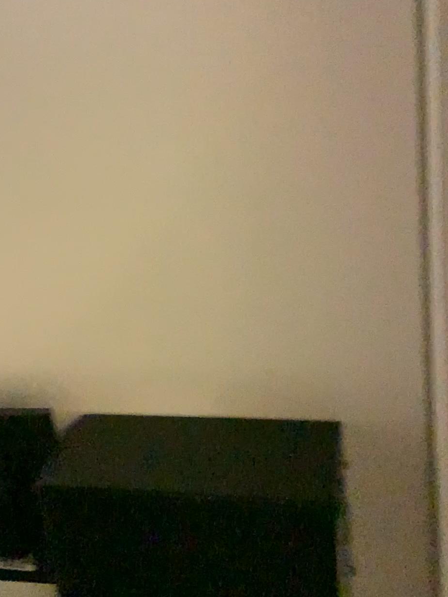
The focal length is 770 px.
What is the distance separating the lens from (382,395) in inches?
49.6

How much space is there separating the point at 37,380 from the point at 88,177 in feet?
1.29

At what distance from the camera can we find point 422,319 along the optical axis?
3.95 feet

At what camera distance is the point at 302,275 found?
3.94 ft

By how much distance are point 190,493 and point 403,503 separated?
39 centimetres

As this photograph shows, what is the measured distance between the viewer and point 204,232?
120cm

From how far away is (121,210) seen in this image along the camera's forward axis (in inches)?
47.8

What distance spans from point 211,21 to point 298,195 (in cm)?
28

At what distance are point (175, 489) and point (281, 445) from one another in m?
0.19

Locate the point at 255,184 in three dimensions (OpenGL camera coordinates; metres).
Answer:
(0.05, 0.17, -1.16)

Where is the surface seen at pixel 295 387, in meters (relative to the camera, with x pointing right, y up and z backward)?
(0.12, -0.15, -1.28)

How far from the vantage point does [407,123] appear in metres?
1.09

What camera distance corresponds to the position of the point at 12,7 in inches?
44.0

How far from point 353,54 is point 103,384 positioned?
0.69 m

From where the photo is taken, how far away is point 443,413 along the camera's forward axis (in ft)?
3.21

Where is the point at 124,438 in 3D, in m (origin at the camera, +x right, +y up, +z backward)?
(-0.16, -0.22, -1.25)

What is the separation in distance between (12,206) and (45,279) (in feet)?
0.44

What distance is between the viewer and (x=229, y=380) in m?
1.30
